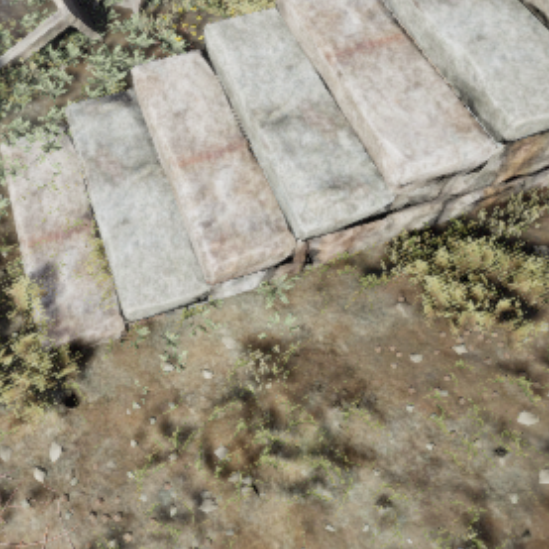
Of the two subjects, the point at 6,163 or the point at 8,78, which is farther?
the point at 8,78

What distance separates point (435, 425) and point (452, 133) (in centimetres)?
215

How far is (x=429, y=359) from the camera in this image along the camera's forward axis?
5.26m

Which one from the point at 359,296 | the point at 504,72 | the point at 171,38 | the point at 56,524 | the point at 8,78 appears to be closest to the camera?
the point at 56,524

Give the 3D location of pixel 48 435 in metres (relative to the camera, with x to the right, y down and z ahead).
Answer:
(-1.86, 1.32, 4.98)

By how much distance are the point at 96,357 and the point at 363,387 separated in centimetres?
215

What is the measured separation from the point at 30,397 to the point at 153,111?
2760mm

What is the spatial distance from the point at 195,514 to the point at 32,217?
2962 mm

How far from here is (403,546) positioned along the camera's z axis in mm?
4697

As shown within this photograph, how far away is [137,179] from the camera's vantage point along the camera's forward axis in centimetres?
562

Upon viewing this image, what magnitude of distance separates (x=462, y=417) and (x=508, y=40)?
9.30ft

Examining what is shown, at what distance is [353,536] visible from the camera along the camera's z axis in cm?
472

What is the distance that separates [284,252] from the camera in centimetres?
517

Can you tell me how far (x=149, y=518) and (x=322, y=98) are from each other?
3678 mm

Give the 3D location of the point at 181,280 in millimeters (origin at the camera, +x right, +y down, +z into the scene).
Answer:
(-791, 44, 5166)

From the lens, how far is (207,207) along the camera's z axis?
523 cm

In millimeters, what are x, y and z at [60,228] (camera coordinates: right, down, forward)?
(-1991, -423, 5583)

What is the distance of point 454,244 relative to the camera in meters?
5.69

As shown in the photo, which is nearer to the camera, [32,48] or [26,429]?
[26,429]

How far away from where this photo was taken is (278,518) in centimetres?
477

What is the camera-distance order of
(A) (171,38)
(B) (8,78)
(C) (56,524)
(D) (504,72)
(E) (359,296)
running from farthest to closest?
(A) (171,38), (B) (8,78), (E) (359,296), (D) (504,72), (C) (56,524)

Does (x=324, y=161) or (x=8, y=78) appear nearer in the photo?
(x=324, y=161)

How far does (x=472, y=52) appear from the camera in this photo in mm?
5157
